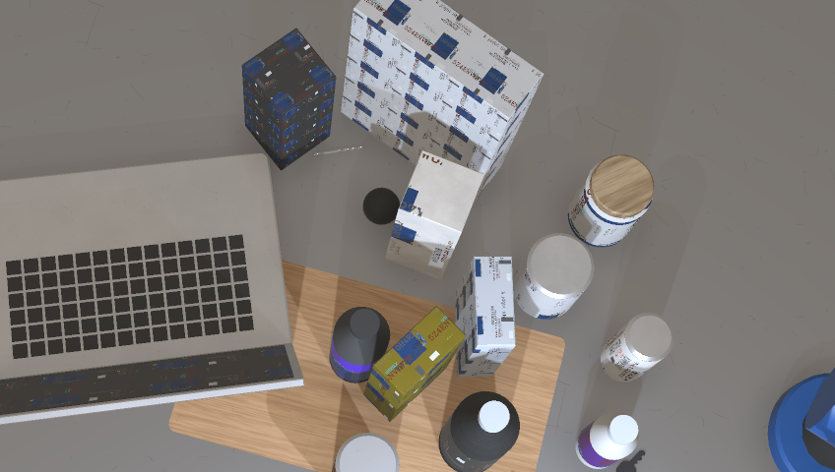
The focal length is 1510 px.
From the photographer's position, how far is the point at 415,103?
62.86 inches

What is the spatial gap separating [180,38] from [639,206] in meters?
0.575

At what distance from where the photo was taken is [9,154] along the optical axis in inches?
67.73

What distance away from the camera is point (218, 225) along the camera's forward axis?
170.8 centimetres

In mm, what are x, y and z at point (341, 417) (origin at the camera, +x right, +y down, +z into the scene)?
(-85, 202, 1674)

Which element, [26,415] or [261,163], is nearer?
[26,415]

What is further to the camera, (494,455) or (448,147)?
(448,147)

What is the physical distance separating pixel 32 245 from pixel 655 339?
0.693 m

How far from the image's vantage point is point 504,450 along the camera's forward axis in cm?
153.7

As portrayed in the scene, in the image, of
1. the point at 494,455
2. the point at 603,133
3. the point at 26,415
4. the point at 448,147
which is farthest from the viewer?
the point at 603,133

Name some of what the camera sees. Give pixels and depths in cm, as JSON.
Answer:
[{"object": "bottle", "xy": [358, 343], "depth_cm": 154.1}]

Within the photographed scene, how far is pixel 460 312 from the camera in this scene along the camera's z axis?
1.668 meters

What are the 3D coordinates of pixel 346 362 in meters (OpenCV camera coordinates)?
(-0.075, 0.133, 1.587)

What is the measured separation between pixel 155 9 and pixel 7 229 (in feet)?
1.039

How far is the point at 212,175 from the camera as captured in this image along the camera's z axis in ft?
5.653

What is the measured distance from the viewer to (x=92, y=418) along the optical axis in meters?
1.649

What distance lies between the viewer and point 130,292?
1678mm

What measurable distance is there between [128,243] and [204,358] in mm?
166
